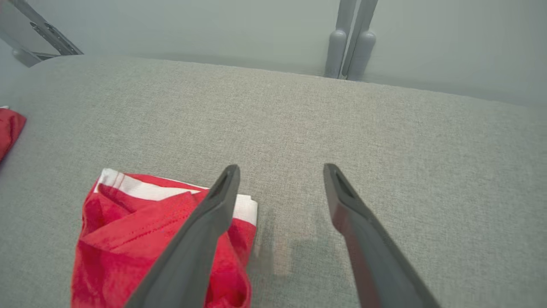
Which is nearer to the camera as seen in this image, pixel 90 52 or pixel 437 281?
pixel 437 281

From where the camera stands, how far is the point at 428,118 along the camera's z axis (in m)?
0.262

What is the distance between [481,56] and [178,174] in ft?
2.300

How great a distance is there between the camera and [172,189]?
0.196m

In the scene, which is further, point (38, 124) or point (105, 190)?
point (38, 124)

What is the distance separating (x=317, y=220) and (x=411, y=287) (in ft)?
0.536

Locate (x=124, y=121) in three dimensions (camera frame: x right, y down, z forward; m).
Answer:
(-0.208, -0.045, 0.290)

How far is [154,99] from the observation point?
1.004ft

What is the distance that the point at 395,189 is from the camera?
0.727 ft

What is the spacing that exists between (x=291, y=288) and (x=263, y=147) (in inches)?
5.81

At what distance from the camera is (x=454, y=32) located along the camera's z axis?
0.451 meters

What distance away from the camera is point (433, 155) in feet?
0.777

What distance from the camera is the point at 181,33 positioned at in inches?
24.60

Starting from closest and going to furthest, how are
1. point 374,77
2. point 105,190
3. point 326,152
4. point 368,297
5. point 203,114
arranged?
point 368,297
point 105,190
point 326,152
point 203,114
point 374,77

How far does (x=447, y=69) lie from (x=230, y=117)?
1.979 ft

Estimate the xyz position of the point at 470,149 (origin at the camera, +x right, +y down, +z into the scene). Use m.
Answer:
(0.229, -0.004, 0.237)

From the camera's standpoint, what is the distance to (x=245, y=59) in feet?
2.174

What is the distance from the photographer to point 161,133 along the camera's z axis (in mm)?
275

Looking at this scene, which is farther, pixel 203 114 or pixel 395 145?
pixel 203 114

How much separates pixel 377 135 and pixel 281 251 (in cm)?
17.3

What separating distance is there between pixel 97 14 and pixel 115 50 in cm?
14.8

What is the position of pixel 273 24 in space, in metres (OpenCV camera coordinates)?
(0.000, -0.331, 0.537)

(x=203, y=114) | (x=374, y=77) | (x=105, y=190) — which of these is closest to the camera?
(x=105, y=190)
